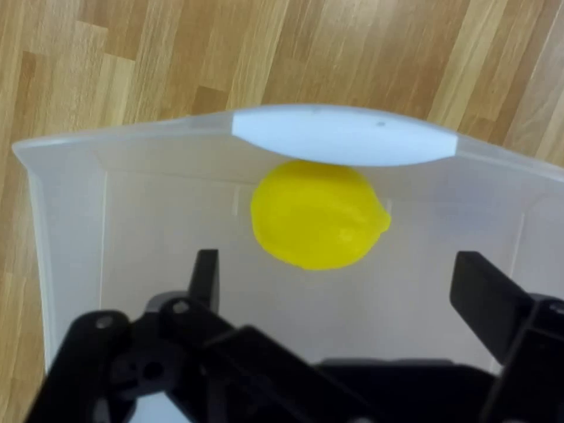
Find the handle. Give the pixel, then the depth in m. It may not be in the frame, in which case answer "none". (343, 136), 0.154 m
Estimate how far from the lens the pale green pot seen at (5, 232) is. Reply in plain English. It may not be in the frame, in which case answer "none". none
